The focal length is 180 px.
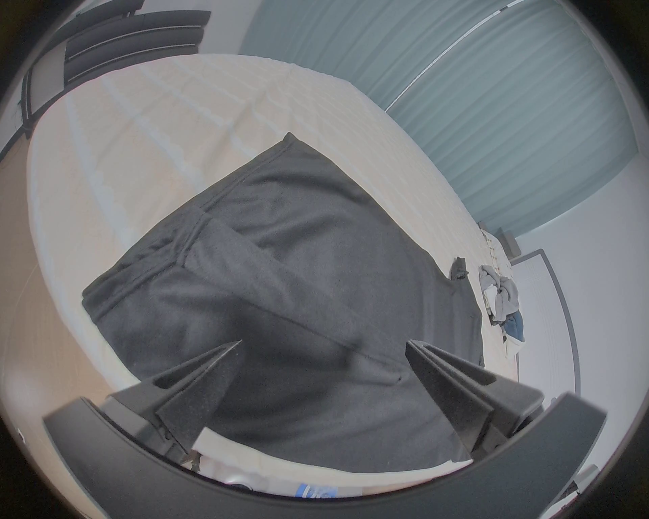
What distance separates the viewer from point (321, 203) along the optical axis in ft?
0.619

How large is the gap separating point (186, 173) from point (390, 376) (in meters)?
0.277

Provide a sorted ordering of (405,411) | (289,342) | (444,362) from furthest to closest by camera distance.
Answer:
1. (405,411)
2. (289,342)
3. (444,362)

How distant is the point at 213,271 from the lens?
108 millimetres

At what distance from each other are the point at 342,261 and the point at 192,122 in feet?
0.795

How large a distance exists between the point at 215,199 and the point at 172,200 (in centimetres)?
3.6

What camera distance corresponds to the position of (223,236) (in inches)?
4.74

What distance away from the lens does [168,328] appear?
8.0cm

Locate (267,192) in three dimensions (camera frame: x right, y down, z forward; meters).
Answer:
(-0.052, -0.064, 0.156)

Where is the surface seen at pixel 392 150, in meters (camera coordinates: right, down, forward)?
(0.216, -0.339, 0.471)

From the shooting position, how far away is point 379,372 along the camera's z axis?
0.487ft

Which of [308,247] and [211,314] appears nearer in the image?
[211,314]

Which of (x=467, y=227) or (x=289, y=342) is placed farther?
(x=467, y=227)

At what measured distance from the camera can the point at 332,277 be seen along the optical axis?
0.161m

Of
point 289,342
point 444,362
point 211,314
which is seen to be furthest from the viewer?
point 289,342

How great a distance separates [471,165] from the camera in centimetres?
105.7

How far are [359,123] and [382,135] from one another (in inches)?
5.17

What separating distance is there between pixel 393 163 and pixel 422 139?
1.153 metres

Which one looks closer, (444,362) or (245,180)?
(444,362)

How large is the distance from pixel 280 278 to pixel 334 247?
0.222 feet

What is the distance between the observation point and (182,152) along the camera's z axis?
126 mm

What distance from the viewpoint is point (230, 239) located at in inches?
4.81

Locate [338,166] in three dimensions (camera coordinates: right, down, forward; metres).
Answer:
(0.024, -0.144, 0.253)
